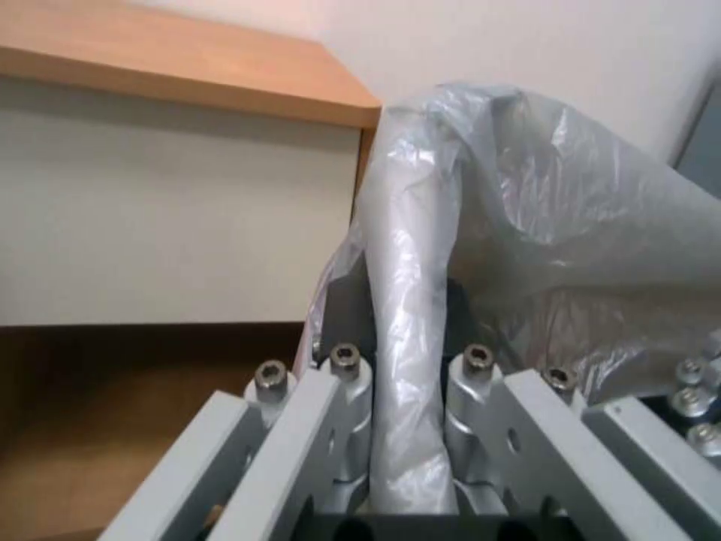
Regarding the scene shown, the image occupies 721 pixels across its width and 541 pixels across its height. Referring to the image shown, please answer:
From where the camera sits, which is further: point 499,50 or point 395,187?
point 499,50

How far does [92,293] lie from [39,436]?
0.910 ft

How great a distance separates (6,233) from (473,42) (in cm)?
62.1

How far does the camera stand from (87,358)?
1.745 feet

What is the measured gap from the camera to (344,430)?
0.291ft

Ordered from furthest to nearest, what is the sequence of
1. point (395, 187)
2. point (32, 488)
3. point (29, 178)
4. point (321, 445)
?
point (32, 488) > point (29, 178) > point (395, 187) > point (321, 445)

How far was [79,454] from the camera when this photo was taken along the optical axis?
43.4 cm

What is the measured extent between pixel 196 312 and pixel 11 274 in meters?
0.126

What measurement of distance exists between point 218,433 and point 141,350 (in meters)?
0.584

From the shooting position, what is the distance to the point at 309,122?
272mm

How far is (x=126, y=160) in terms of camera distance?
0.827 feet

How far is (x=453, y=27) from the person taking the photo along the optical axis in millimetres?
587

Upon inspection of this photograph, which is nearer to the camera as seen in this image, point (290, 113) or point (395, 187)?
point (395, 187)

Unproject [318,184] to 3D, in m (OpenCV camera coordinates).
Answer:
(-0.034, -0.053, 0.296)

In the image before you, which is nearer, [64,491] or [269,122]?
[269,122]

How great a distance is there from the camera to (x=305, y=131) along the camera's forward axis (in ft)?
0.905

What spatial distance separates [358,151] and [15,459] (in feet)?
1.571

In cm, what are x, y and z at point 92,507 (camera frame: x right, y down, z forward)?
(-29.8, 19.7, 39.8)

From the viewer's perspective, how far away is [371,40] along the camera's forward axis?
1.852ft

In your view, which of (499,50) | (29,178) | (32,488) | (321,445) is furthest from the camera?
(499,50)

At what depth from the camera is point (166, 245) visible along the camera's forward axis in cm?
28.3

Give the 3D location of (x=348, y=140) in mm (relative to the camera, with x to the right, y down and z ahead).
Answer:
(-9, -77, 287)

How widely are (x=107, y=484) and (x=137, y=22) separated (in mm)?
385
